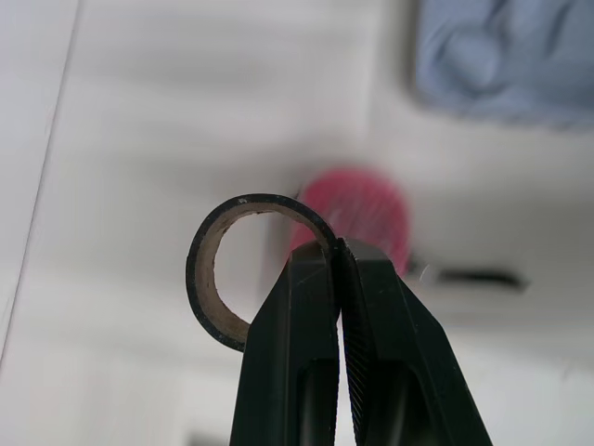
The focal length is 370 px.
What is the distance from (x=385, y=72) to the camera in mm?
190

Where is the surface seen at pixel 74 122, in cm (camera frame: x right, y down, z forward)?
(-12.6, -5.6, 20.3)

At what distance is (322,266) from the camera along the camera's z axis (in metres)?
0.08

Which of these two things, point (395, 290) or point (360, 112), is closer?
point (395, 290)

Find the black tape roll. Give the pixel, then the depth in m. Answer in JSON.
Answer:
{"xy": [199, 278], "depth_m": 0.090}

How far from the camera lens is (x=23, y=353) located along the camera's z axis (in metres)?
0.19

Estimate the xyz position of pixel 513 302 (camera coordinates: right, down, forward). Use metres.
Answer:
(0.105, 0.039, 0.176)

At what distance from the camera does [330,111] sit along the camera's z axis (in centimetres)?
19.1

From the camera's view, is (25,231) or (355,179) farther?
(25,231)

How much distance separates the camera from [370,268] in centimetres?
7.5

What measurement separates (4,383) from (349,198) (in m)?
0.21

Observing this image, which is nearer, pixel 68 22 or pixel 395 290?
pixel 395 290

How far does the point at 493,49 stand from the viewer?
181mm

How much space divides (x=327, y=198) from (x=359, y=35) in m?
0.09

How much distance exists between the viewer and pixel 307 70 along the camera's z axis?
19.4 cm

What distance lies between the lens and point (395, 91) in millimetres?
188

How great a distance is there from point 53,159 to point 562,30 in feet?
0.91

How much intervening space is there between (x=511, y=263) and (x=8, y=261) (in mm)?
265
